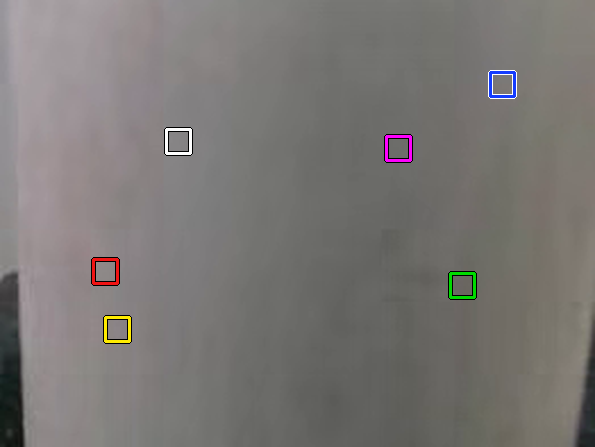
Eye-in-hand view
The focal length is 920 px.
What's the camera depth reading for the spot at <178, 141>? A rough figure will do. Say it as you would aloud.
Five centimetres.

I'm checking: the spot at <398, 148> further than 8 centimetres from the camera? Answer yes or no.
No.

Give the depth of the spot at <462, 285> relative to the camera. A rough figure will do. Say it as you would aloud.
Six centimetres.

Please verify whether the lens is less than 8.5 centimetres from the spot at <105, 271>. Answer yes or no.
Yes.

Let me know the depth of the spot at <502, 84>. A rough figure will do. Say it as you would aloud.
Five centimetres.

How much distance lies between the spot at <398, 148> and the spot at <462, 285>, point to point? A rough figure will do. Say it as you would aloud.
One centimetre.

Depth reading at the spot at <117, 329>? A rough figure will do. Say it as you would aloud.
Five centimetres.

